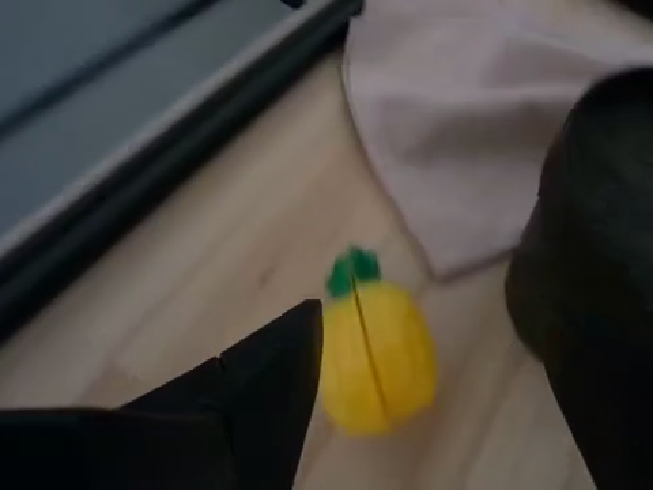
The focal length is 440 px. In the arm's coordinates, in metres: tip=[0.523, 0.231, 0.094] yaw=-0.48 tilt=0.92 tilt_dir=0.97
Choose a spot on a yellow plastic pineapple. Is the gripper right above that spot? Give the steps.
Yellow plastic pineapple: at (378, 379)
Going straight down, the gripper lands at: (400, 381)
Gap right in the picture: about -0.008 m
Gap up in the picture: about 0.000 m
Picture right, in the arm's axes = (cos(yaw), sin(yaw)) = (cos(-0.48), sin(-0.48)) = (0.887, -0.462)
Picture up, in the arm's axes = (-sin(yaw), cos(yaw)) = (0.462, 0.887)
Move = gap right * picture right + gap up * picture up = -0.008 * (0.887, -0.462) + 0.000 * (0.462, 0.887) = (-0.007, 0.004) m
New position = tip + move = (0.523, 0.231) + (-0.007, 0.004) = (0.516, 0.235) m
Length of the move = sqrt((-0.007)^2 + 0.004^2) = 0.008 m
Lined up (within 0.02 m)? 0.008 < 0.02, so yes
